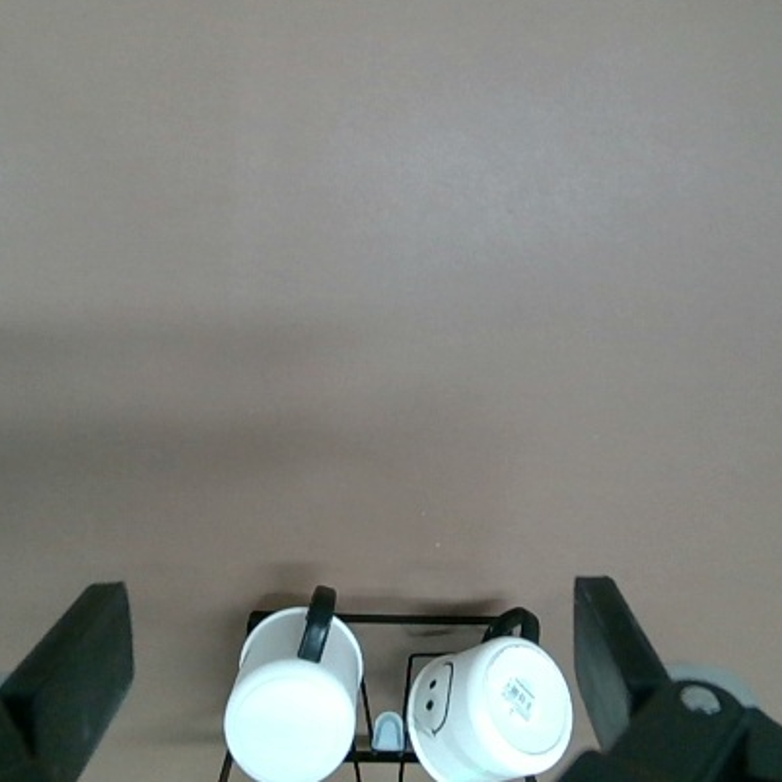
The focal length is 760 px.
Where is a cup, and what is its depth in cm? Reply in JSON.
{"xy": [302, 664], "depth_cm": 48.1}
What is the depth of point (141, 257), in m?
0.604
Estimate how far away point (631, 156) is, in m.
0.614
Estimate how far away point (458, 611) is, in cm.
65.3
